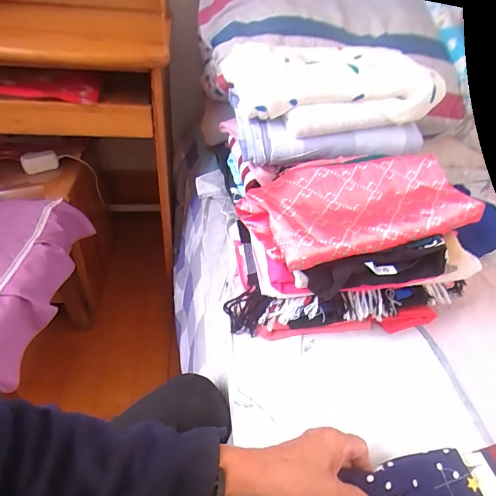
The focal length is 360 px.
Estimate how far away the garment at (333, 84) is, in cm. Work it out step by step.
Edge pixels: (224, 79), (446, 91)
Real size ≈ 40.8 cm
Apparent size = √((446 - 224)² + (91 - 79)²) = 222 px
Depth = focal length · real size / apparent size = 360 · 40.8 / 222 = 66.2 cm
